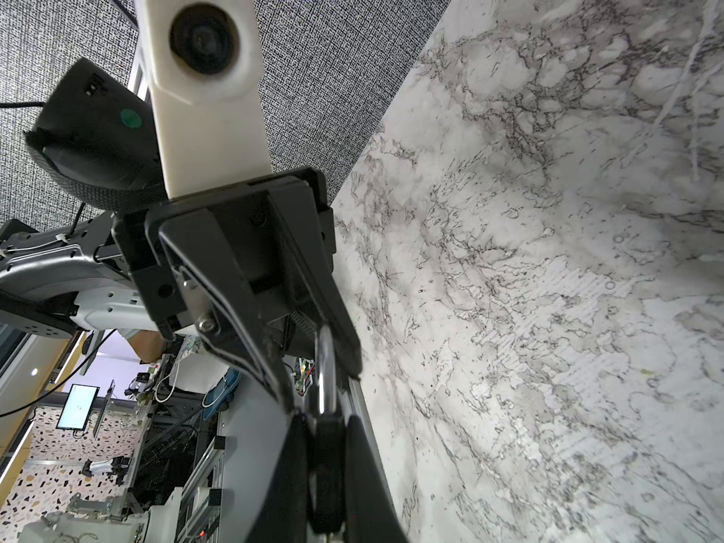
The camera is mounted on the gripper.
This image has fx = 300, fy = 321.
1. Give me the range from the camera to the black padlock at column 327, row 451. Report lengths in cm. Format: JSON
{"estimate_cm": 8.0}
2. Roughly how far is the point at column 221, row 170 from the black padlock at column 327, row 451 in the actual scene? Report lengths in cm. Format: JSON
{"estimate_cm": 11.5}
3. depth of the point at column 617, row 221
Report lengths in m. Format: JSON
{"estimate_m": 0.228}
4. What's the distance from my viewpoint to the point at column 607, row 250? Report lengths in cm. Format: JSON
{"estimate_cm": 22.7}
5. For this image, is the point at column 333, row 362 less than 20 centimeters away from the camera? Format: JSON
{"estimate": true}
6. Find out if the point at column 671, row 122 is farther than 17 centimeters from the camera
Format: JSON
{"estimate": true}
